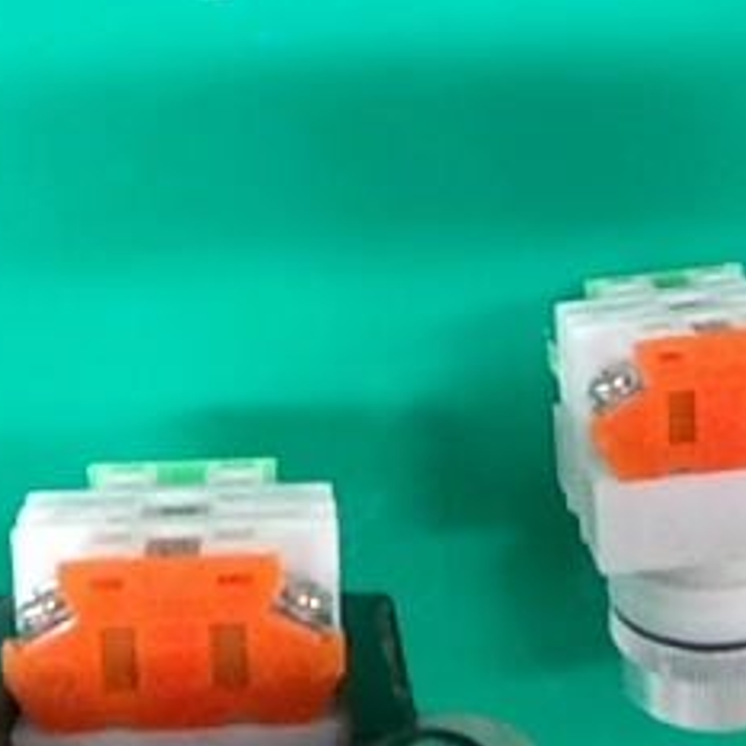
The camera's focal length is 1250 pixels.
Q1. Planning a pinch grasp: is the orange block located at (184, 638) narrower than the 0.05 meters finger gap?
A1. yep

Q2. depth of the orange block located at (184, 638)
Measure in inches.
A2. It's 5.3 inches away.

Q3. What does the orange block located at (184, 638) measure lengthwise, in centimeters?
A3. About 3.7 centimeters.

